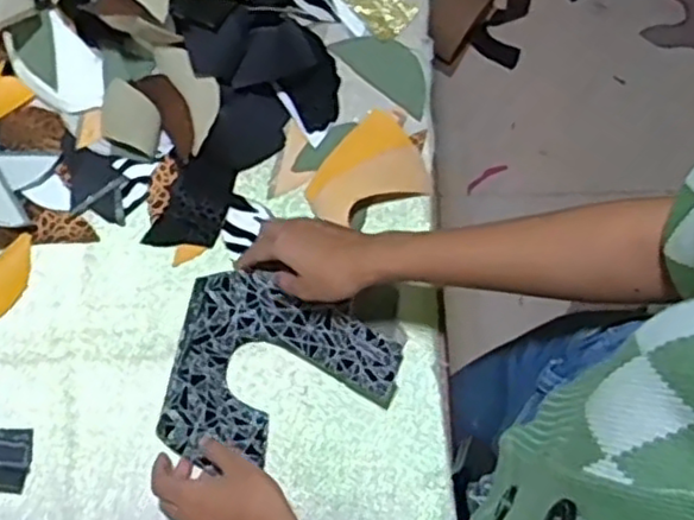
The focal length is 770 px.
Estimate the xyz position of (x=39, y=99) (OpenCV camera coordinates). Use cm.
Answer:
(-29.1, -15.2, 72.7)

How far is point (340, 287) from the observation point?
0.59 meters

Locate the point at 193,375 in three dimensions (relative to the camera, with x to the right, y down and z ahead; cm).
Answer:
(-13.5, 10.1, 67.4)

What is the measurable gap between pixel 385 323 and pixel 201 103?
260mm

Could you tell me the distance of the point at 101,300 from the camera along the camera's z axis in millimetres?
697

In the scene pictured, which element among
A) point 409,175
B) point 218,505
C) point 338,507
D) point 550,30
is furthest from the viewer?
point 550,30

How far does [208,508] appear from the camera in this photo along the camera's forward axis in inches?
22.16

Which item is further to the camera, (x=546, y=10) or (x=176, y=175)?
(x=546, y=10)

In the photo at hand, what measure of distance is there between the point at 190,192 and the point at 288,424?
228 mm

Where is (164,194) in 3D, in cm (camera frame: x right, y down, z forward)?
(-17.0, -6.2, 71.9)

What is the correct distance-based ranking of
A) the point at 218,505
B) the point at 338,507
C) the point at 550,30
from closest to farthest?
the point at 218,505 < the point at 338,507 < the point at 550,30

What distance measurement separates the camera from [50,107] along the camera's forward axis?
728 millimetres

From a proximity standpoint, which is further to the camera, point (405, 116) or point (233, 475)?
point (405, 116)

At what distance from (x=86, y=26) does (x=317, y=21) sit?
222 millimetres

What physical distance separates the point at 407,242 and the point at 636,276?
16.6 centimetres

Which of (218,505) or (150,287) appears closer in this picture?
(218,505)

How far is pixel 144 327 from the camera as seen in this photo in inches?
27.24

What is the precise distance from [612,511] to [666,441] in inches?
1.34

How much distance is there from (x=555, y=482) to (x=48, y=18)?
0.61 m

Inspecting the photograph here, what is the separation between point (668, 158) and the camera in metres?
1.56

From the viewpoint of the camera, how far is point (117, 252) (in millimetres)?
707

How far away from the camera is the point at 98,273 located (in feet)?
2.31

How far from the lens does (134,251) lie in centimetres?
70.8
